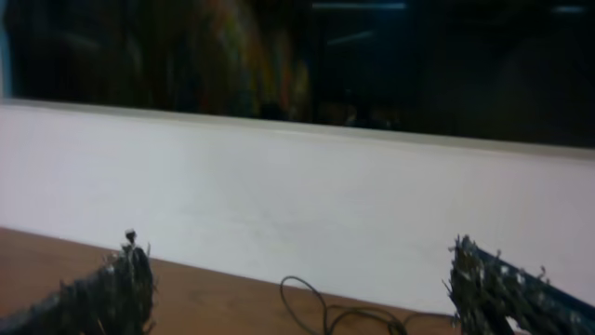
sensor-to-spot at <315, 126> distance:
26.3 inches
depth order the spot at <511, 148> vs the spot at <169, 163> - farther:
The spot at <169, 163>
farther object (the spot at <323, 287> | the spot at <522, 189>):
The spot at <323, 287>
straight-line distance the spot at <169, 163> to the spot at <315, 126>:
14.4 inches
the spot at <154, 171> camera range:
29.3 inches
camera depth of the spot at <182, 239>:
29.6 inches
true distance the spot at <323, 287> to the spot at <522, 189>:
18.0 inches
